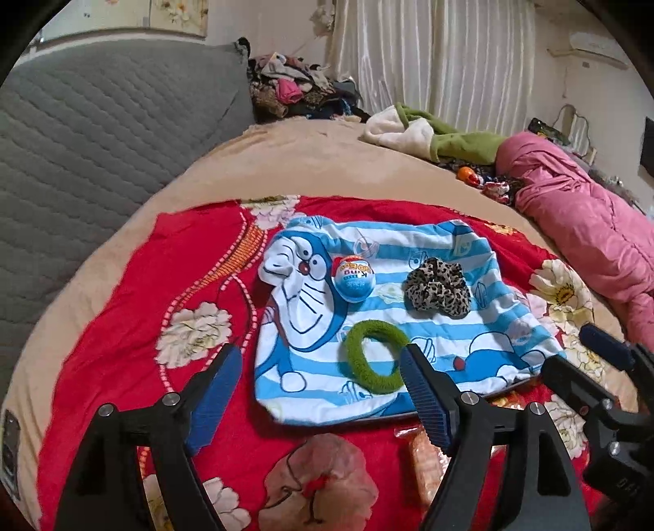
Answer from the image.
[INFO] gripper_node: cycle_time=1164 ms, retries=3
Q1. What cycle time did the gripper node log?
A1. The gripper node logged a cycle time of 1164 ms.

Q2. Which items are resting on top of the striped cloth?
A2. A round blue-and-white Kinder egg and two hair scrunchies.

Q3. Which sits further from the lens, the tan bed sheet near (306, 159) or the leopard-print fabric scrunchie near (438, 286)? Tell me briefly.
A3. I think the tan bed sheet.

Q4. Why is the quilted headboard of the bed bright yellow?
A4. It isn't yellow; it's grey.

Q5. the depth at the spot at (222, 180) (mm)? Tell me briefly.
A5. 594 mm.

Q6. From the camera, how far is the red floral blanket near (123, 311) (mm)? Tell me briefly.
A6. Approximately 252 mm.

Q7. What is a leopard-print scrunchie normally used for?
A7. It is used to tie back or hold hair.

